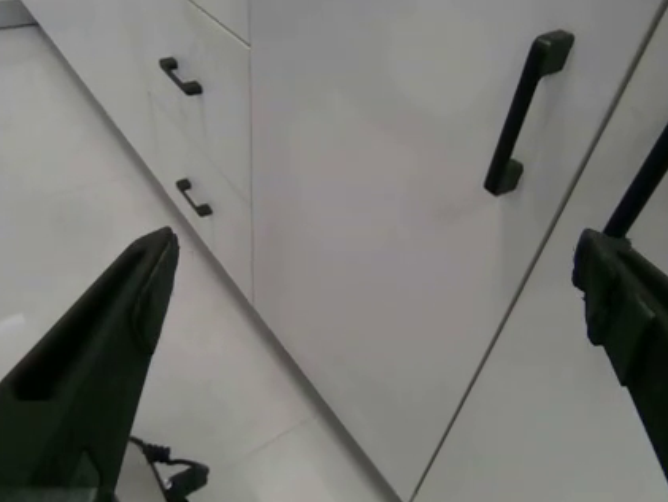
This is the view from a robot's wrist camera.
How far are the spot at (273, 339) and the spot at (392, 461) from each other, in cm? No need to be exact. 35 centimetres
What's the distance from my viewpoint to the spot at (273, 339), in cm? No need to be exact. 92 centimetres
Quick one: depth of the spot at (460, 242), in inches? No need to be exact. 16 inches
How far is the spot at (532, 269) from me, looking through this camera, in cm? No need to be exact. 34 centimetres
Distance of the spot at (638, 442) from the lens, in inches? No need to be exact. 12 inches
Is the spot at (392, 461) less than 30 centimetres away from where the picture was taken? No
